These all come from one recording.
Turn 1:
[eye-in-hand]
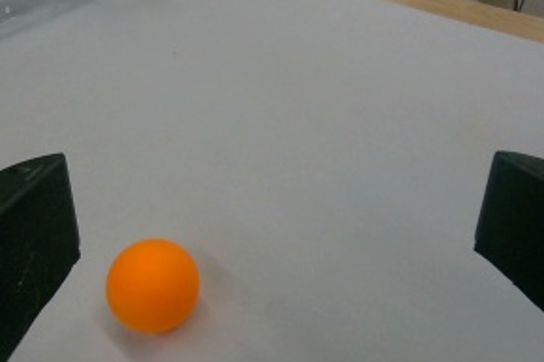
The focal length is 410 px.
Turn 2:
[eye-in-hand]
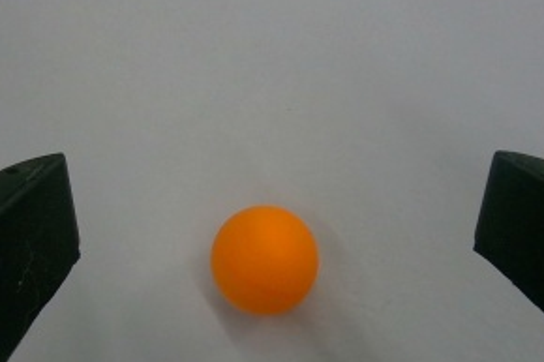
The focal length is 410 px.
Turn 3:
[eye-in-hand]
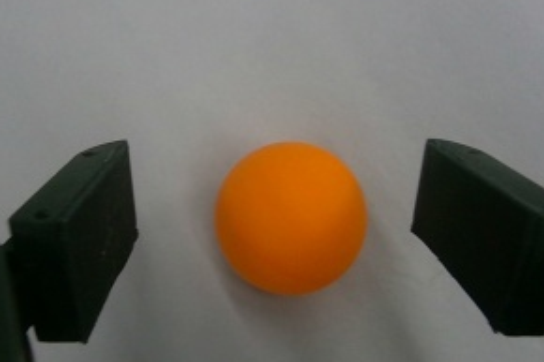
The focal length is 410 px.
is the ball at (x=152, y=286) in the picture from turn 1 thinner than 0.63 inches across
no
